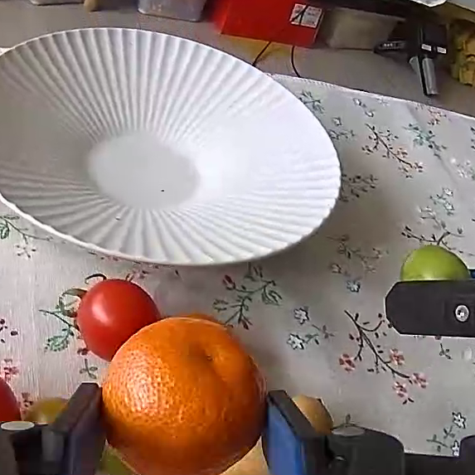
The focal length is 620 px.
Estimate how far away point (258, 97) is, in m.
0.378
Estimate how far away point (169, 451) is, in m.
0.129
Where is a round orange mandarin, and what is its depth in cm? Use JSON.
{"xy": [182, 399], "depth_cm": 13.0}
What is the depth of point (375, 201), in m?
0.400
